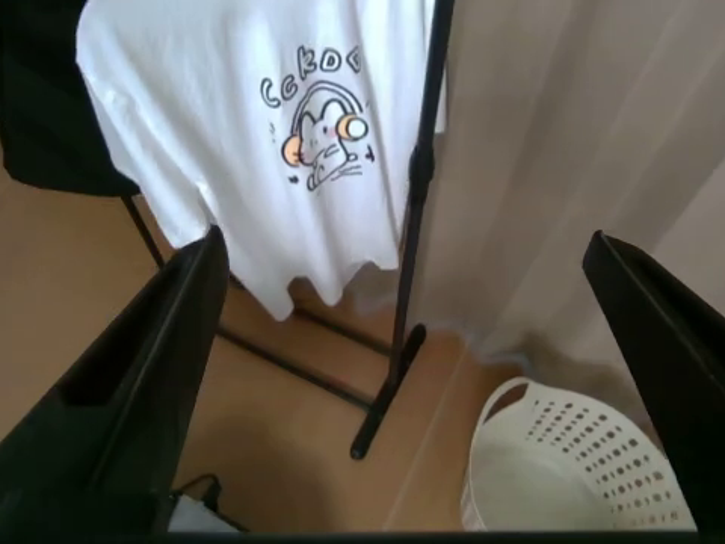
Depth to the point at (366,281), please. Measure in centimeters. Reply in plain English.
The depth of the point at (366,281) is 142.0 centimeters.
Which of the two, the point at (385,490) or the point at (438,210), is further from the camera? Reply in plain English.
Of the point at (385,490) and the point at (438,210), the one farther from the camera is the point at (385,490).
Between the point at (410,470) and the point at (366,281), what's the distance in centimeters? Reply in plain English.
The distance separating the point at (410,470) and the point at (366,281) is roughly 52.6 centimeters.
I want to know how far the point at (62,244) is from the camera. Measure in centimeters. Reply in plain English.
The camera depth at the point at (62,244) is 149.3 centimeters.
